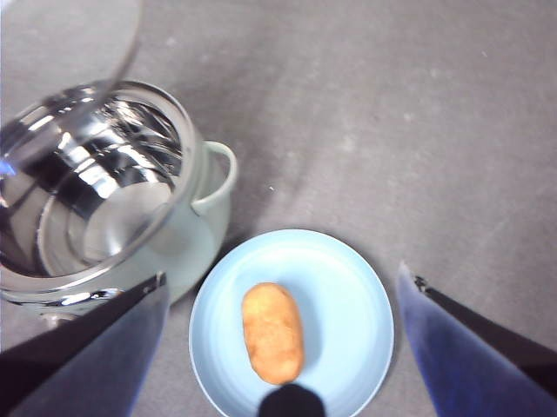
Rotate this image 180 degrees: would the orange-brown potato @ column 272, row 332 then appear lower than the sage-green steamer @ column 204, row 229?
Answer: no
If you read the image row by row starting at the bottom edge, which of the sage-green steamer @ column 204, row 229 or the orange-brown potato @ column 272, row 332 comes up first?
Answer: the orange-brown potato
